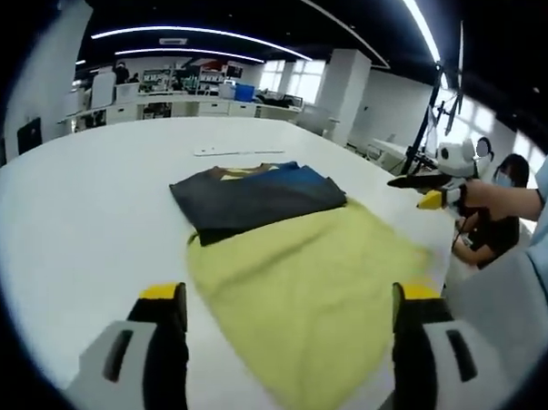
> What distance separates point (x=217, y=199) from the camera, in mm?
298 mm
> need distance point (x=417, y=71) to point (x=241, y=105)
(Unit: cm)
407.4 cm
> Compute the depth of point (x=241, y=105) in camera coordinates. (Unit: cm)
221.6 cm
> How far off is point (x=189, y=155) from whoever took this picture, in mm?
452 mm
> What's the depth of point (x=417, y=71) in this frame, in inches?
101.3 in
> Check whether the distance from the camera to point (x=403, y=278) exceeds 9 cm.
Yes
